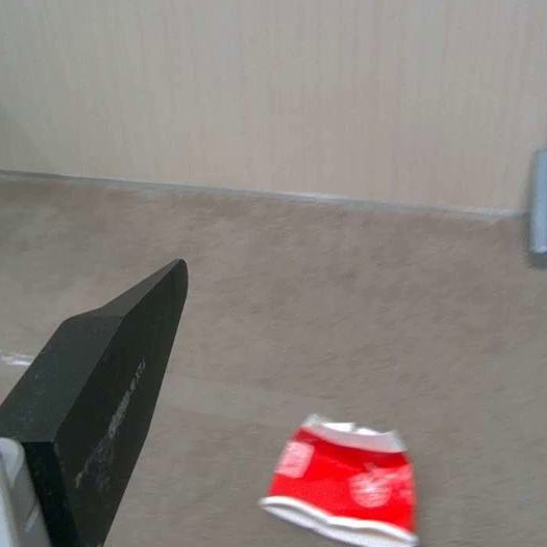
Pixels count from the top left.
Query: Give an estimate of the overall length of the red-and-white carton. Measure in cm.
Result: 15.9
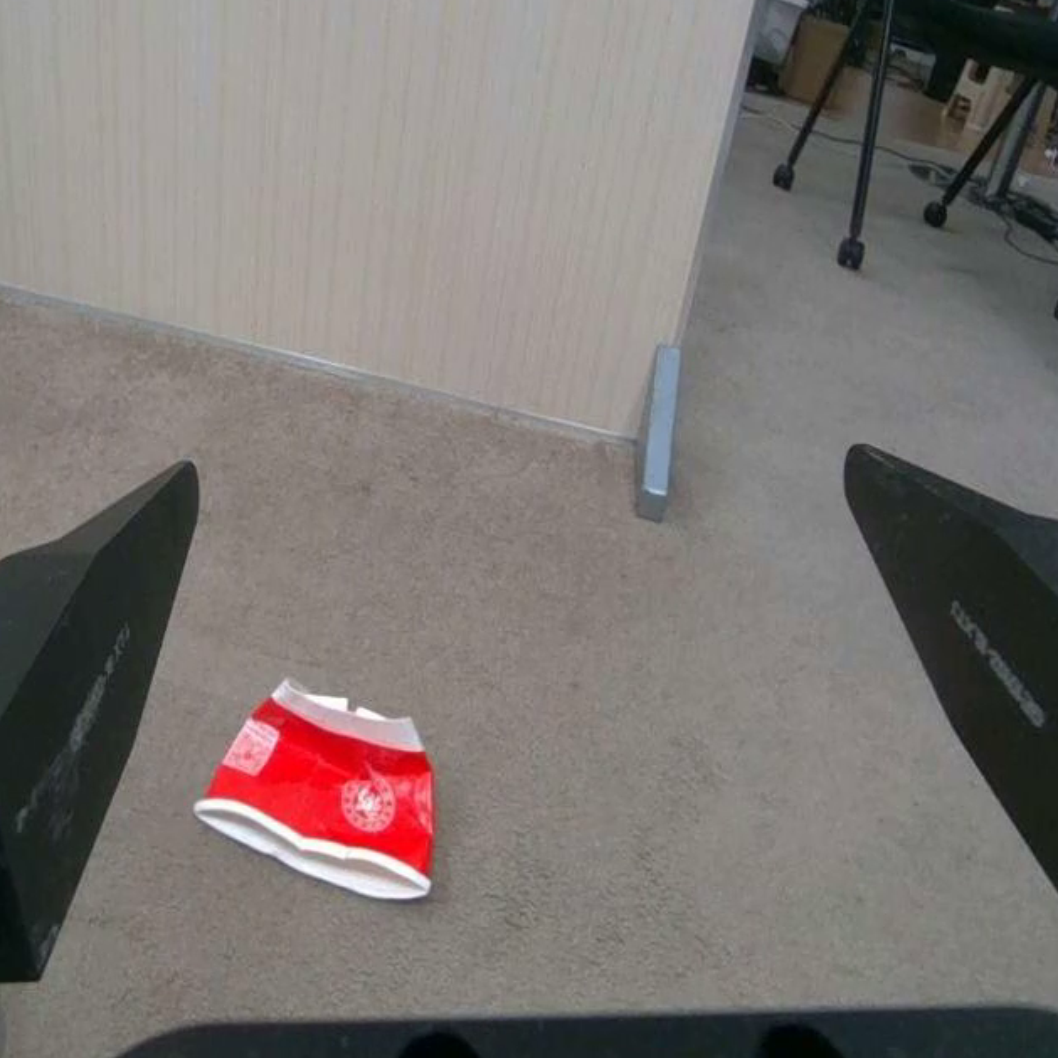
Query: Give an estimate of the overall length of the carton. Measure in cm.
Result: 15.6
